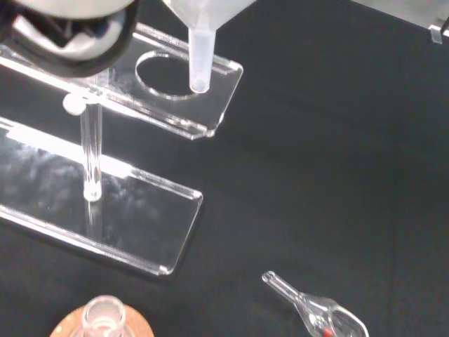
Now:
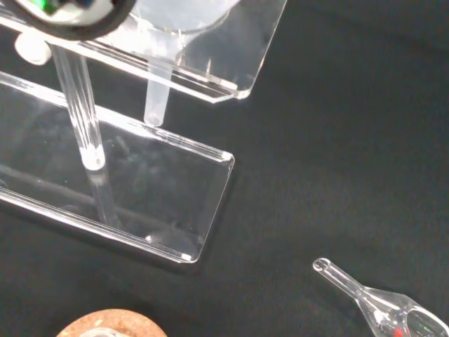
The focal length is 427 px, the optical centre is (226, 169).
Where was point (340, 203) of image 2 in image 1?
[285, 234]
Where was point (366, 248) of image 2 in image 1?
[304, 268]
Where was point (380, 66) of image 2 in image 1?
[317, 133]
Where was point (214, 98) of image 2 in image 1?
[192, 135]
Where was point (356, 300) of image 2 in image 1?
[294, 304]
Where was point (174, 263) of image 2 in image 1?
[153, 275]
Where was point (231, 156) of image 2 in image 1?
[200, 194]
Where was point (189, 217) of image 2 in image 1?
[166, 239]
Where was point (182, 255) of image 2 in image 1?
[160, 267]
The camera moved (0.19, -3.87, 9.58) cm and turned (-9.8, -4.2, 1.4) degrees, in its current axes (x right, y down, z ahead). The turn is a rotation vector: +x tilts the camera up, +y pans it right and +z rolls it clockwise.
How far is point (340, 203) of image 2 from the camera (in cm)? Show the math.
In image 1: (285, 234)
Lens distortion: small
With the camera's turn undone = (285, 234) rotated by (9.8, 4.2, -1.4) degrees = (317, 159)
Disparity in y = 159 - 203 = -44 px
Pixels from centre = 159 - 169 = -10 px
Depth = (focal length · move down - pixels from centre · move ahead) / disparity = (427 · (-3.87) - (-10) · 9.58) / (-44) = (-1652.49 - (-95.8)) / (-44) = -1556.69 / (-44) = 35.4 cm
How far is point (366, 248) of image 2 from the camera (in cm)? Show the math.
In image 1: (304, 268)
Lens distortion: small
With the camera's turn undone = (304, 268) rotated by (9.8, 4.2, -1.4) degrees = (336, 192)
Disparity in y = 192 - 248 = -56 px
Pixels from centre = 192 - 169 = 23 px
Depth = (focal length · move down - pixels from centre · move ahead) / disparity = (427 · (-3.87) - 23 · 9.58) / (-56) = (-1652.49 - 220.34) / (-56) = -1872.83 / (-56) = 33.4 cm
